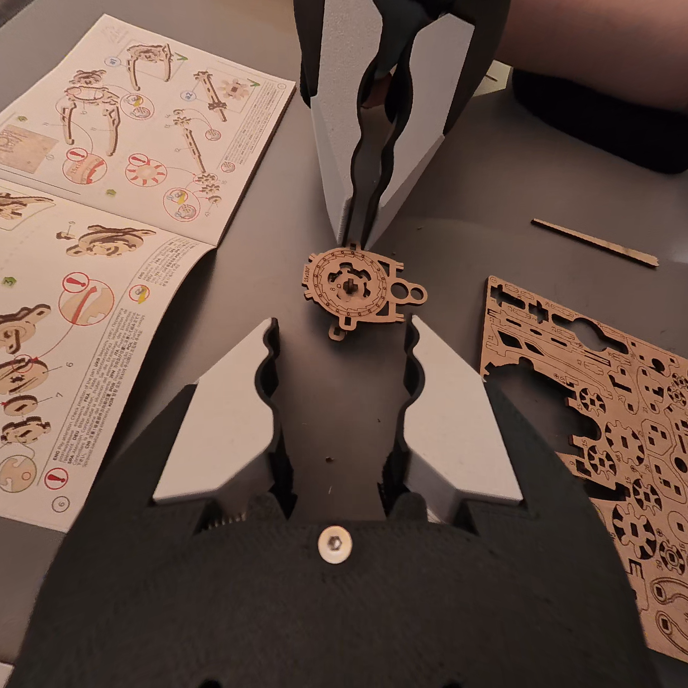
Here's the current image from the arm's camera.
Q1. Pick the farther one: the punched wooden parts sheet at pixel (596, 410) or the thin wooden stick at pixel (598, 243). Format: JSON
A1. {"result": "thin wooden stick"}

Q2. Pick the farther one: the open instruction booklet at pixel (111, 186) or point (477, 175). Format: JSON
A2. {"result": "point (477, 175)"}

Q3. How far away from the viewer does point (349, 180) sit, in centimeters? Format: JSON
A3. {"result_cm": 13.8}

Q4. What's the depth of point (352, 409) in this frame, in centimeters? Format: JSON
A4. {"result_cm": 15.3}

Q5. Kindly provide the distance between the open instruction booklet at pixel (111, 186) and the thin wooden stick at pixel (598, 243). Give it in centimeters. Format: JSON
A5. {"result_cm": 32.9}

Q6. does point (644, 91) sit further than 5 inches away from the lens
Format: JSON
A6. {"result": true}

